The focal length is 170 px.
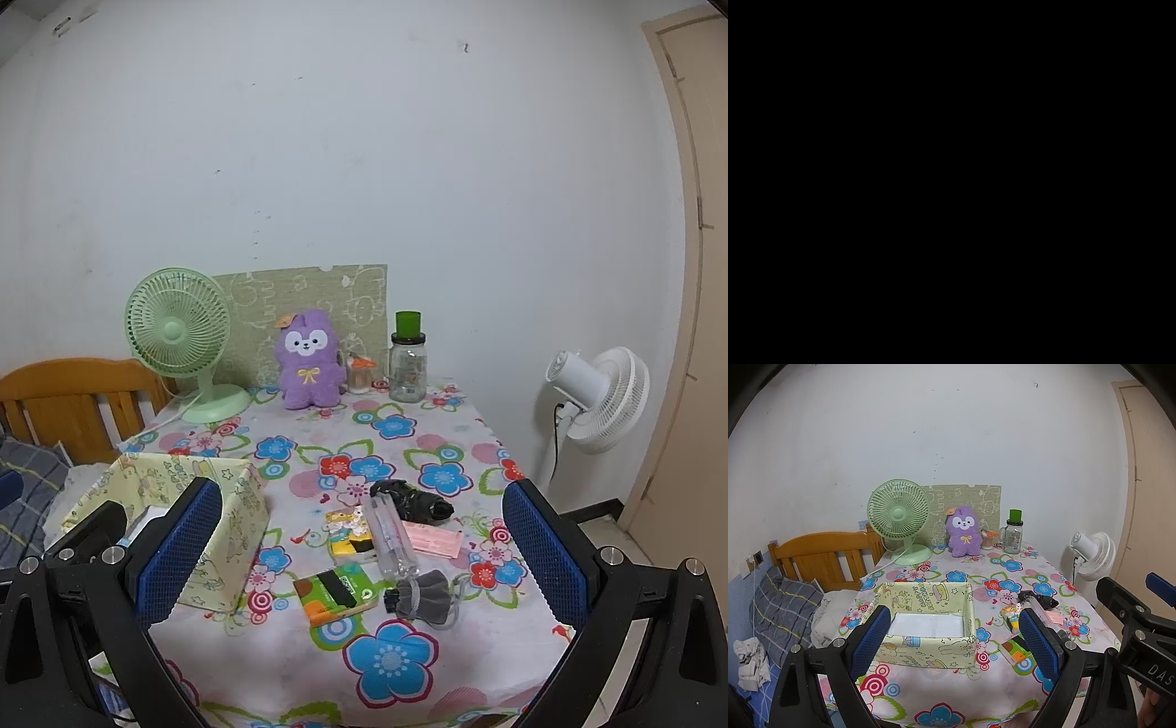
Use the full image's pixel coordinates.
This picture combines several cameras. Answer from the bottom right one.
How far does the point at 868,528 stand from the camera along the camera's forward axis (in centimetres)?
72.1

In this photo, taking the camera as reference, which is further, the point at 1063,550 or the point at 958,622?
the point at 1063,550

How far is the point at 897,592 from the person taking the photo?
377 millimetres

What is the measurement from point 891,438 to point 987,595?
0.746 m

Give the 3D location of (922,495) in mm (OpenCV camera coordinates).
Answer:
(-101, -212, 540)

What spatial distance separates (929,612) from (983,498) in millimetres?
574

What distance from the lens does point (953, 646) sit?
0.236 metres

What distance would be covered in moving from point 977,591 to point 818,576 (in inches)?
37.46

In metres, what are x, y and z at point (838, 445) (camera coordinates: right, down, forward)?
(-0.554, -0.552, 0.553)

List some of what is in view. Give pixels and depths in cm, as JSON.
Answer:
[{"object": "wooden headboard", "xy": [823, 554], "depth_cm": 75.7}, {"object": "green desk fan", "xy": [899, 520], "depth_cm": 53.4}, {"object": "white floor fan", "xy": [1092, 557], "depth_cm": 70.0}, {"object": "green lid", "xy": [1015, 516], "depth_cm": 65.7}, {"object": "purple plush toy", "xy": [964, 536], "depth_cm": 68.8}, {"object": "yellow-green cartoon-print fabric box", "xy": [924, 596], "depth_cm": 38.3}]

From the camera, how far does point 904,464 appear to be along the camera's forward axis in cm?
65.2

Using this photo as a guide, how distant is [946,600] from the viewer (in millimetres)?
387

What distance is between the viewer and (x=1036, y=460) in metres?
0.671

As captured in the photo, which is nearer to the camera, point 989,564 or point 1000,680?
point 1000,680

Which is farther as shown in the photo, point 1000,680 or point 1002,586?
point 1002,586

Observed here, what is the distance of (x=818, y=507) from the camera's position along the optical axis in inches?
26.39

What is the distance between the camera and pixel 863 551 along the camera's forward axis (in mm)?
802

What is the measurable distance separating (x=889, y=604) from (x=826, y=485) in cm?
73.0
